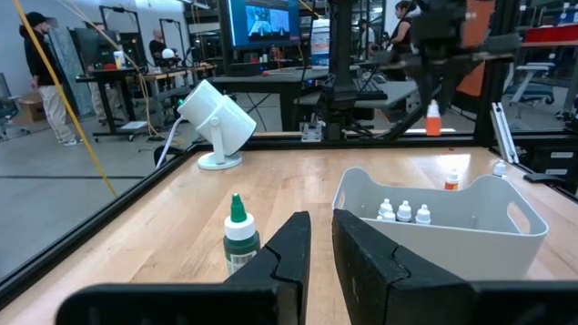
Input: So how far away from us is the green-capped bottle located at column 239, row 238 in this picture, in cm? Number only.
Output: 26.6
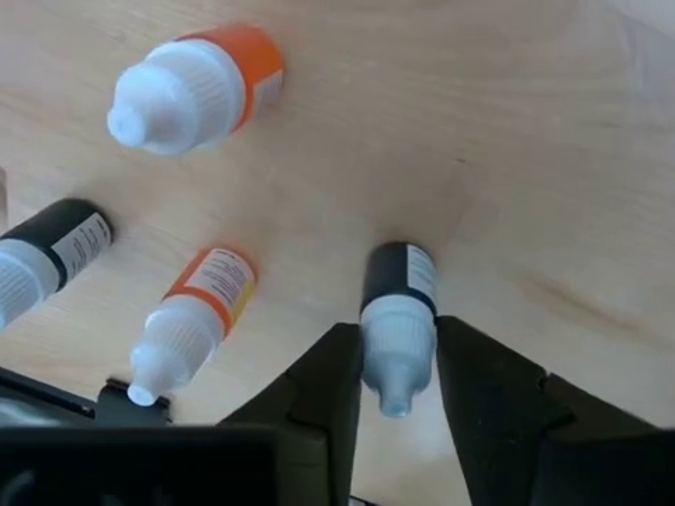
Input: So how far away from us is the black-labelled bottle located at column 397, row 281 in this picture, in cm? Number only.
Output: 10.5
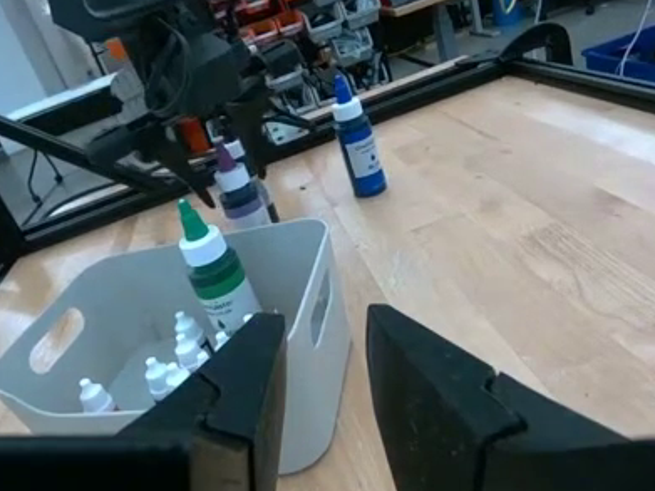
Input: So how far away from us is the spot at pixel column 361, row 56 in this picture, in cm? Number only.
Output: 213.9
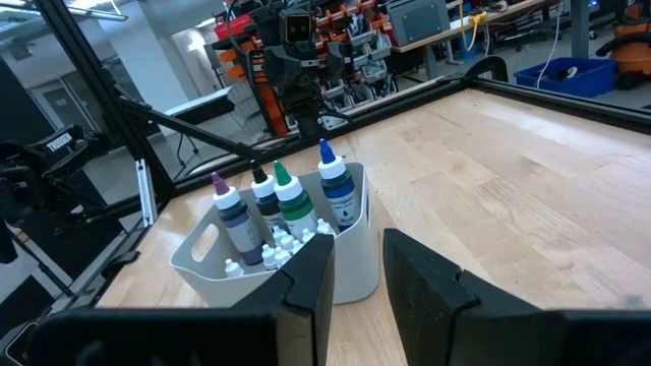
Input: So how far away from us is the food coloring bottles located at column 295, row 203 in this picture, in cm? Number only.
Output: 32.9
